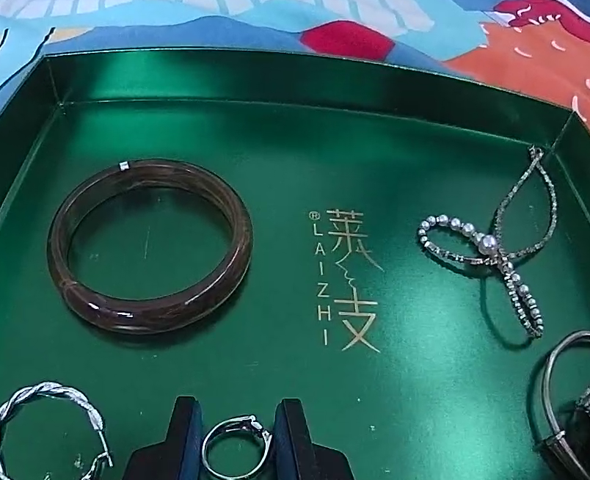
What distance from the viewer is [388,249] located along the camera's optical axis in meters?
0.177

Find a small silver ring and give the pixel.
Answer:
(237, 448)

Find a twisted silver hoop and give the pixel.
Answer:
(48, 453)

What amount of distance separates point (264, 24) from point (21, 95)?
0.541ft

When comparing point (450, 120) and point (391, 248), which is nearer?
point (391, 248)

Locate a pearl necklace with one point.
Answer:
(492, 248)

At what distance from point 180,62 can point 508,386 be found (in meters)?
0.202

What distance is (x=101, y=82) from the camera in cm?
20.9

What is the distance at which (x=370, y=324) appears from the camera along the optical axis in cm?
15.4

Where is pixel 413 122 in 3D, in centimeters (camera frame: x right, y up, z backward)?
(6.5, 6.4, -23.5)

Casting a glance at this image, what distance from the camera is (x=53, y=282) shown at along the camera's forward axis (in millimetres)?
148

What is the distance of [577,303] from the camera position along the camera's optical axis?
17.4 centimetres

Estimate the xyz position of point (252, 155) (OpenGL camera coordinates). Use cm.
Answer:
(-1.9, 3.8, -20.2)

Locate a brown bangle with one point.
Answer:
(151,248)

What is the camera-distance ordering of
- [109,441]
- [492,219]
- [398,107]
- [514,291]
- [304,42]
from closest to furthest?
[109,441] < [514,291] < [492,219] < [398,107] < [304,42]

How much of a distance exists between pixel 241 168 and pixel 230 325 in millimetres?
77

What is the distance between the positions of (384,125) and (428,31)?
0.488 ft

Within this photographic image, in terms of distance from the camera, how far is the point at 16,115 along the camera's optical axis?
17.2 cm

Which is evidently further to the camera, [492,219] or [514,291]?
[492,219]

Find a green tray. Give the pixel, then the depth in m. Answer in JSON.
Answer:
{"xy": [155, 79], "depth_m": 0.213}

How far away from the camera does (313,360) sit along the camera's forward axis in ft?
0.468

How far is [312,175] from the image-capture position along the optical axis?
0.198 meters
